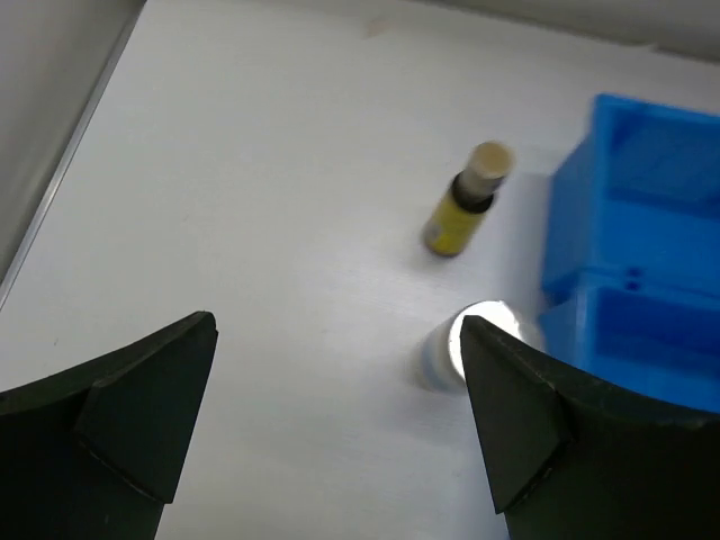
**Question:** Quick one: depth of point column 91, row 374?
**Answer:** Roughly 9 cm from the viewpoint.

**Question:** how far is point column 691, row 313 from point column 203, row 252 in real life
**Answer:** Straight line: 41 cm.

**Question:** Please compare point column 376, row 304 and point column 552, row 19 and say which is nearer to the camera.
**Answer:** Going with point column 376, row 304.

**Question:** Between point column 669, row 34 and point column 691, row 313, which is further from where the shot was taken?
**Answer:** Point column 669, row 34 is the farther one.

**Question:** What's the distance to point column 24, row 484 from the camera position?
**Answer:** I'd estimate 7 cm.

**Question:** How much distance separates the camera from point column 203, row 252?
**Answer:** Roughly 43 cm from the viewpoint.

